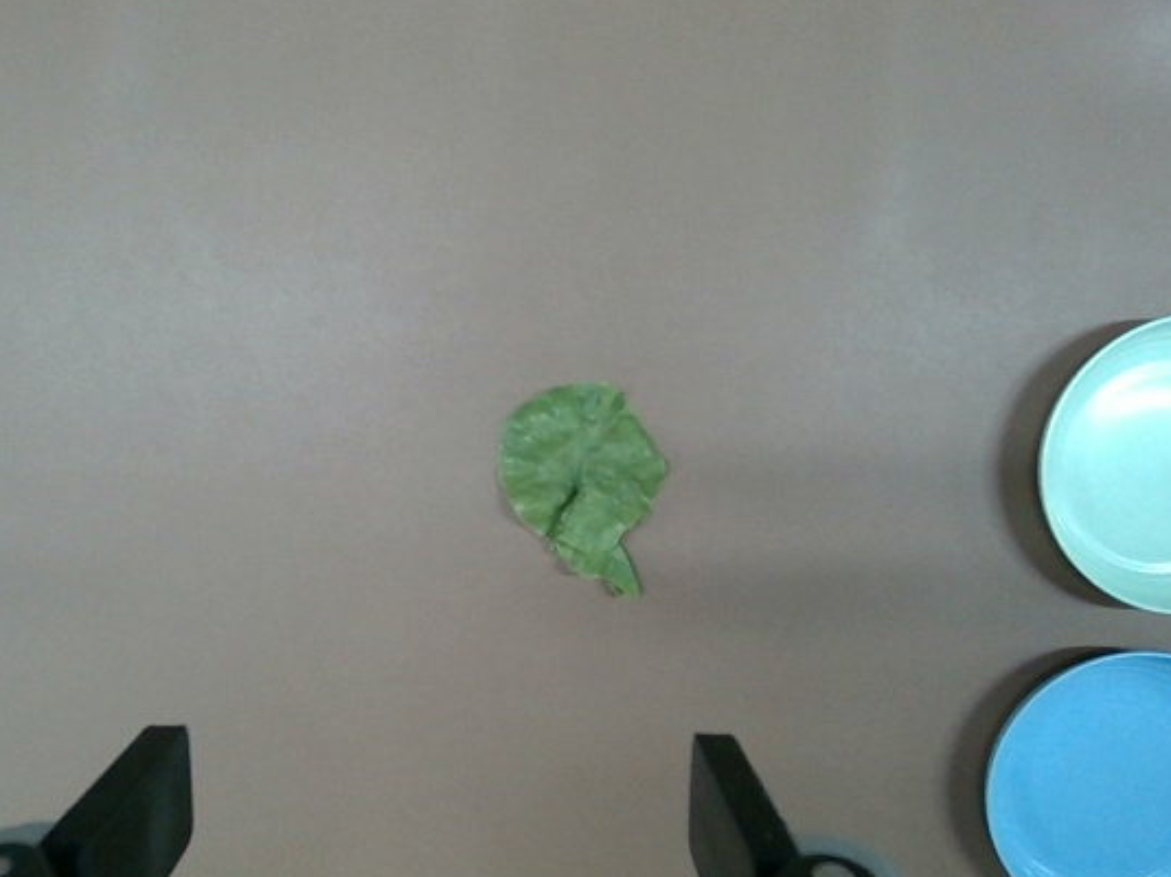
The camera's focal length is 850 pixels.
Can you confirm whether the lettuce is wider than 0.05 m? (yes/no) Yes
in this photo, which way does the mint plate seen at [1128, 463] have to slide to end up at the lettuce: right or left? Left
